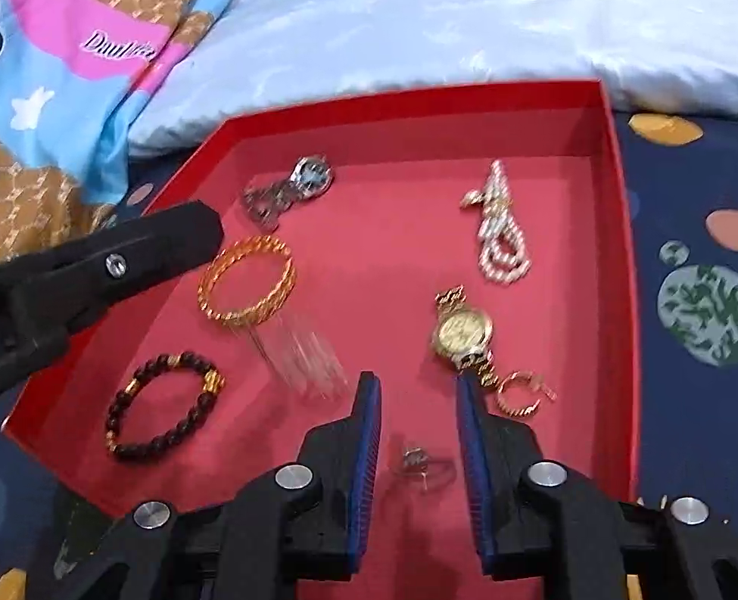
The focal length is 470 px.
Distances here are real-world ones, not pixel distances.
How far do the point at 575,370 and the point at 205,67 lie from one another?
457mm

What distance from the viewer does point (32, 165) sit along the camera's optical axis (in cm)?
36.9

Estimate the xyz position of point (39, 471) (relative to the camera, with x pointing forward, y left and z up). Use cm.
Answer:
(20.8, 19.2, -10.0)

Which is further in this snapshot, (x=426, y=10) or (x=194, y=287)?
(x=426, y=10)

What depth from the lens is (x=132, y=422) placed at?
0.209 meters

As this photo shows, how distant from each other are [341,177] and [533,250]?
0.445 feet

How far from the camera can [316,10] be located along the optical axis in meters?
0.456

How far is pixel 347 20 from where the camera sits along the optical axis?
1.321 feet

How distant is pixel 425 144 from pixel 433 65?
0.230 ft

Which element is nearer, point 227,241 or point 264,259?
point 264,259

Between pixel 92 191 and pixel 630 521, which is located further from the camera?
pixel 92 191

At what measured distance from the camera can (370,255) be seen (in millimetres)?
235

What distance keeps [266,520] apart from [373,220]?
0.200 meters

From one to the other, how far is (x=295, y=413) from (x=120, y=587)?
0.432ft

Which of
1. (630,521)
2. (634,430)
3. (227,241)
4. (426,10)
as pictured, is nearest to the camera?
(630,521)

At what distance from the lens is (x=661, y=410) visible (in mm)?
139

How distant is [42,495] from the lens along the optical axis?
0.197m

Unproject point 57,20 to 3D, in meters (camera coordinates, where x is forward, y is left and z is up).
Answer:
(0.417, 0.408, 0.338)

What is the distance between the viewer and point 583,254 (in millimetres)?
193

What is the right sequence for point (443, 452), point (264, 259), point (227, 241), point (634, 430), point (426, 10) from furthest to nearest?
1. point (426, 10)
2. point (227, 241)
3. point (264, 259)
4. point (443, 452)
5. point (634, 430)

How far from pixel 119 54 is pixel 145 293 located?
39.2cm

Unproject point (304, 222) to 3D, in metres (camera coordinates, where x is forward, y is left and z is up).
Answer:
(0.269, 0.038, 0.044)

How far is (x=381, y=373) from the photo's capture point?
18.9 centimetres
